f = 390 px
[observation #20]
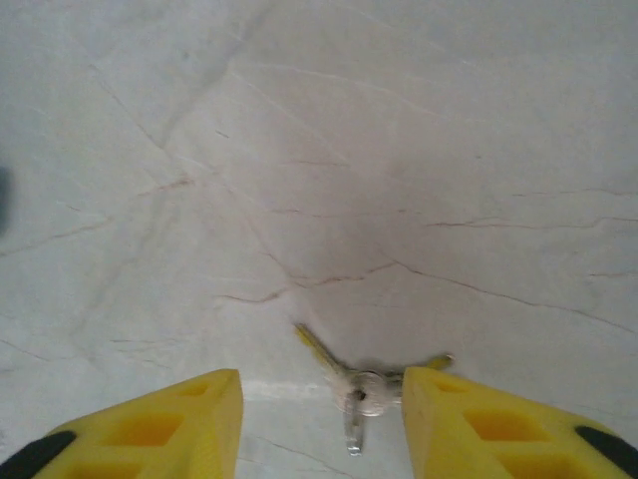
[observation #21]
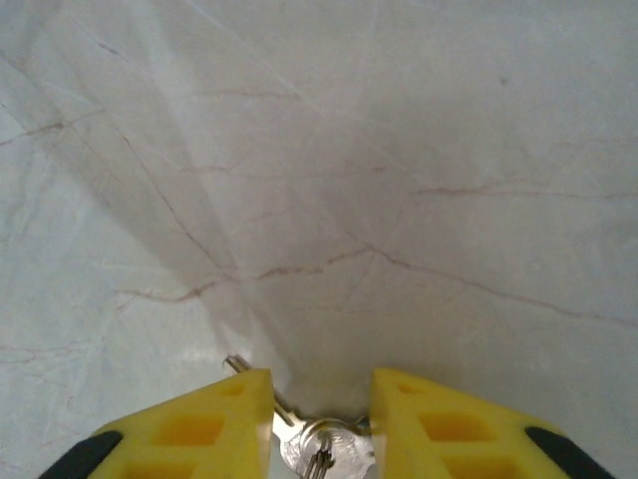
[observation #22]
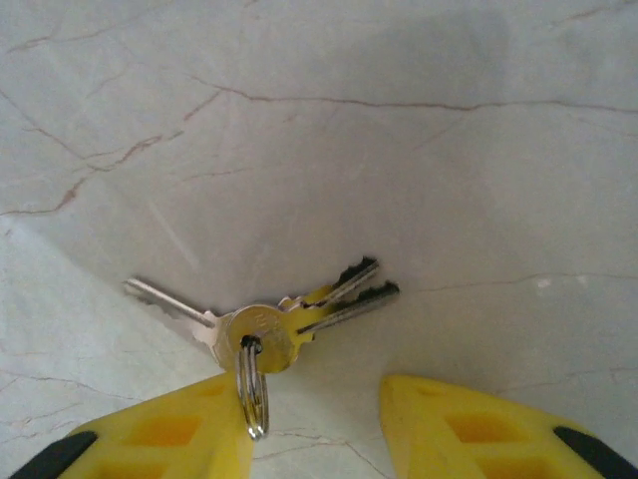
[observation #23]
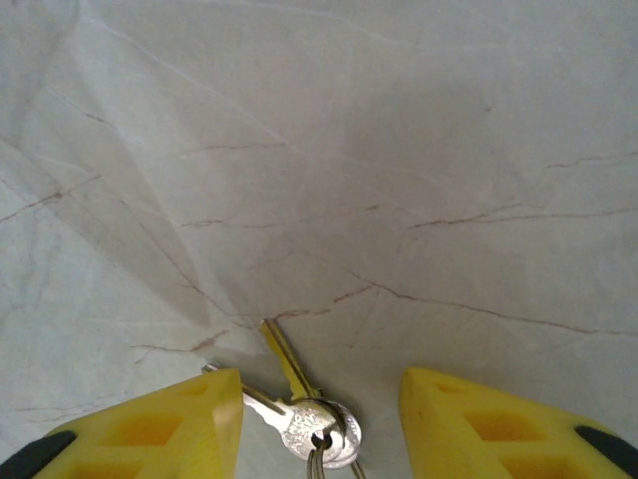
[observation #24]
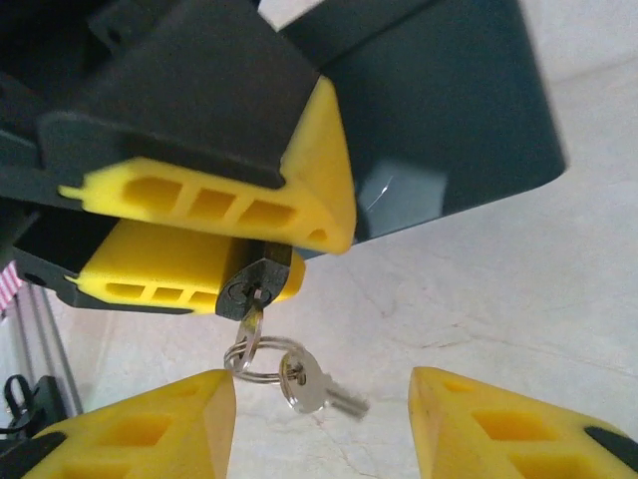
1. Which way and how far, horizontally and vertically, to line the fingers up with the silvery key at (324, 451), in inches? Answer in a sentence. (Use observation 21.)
To line the gripper up with the silvery key at (324, 451), it should move 0.0 inches to the right and 0.8 inches down.
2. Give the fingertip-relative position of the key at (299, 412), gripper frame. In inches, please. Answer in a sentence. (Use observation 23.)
Along the gripper's own axes, the key at (299, 412) is offset from the fingertips by 0.2 inches to the left, 0.3 inches down and 0.0 inches forward.
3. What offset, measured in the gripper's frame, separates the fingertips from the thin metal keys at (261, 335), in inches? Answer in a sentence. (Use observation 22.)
For the tool tip to get to the thin metal keys at (261, 335), move it 0.5 inches to the left, 0.6 inches up and 0.0 inches forward.
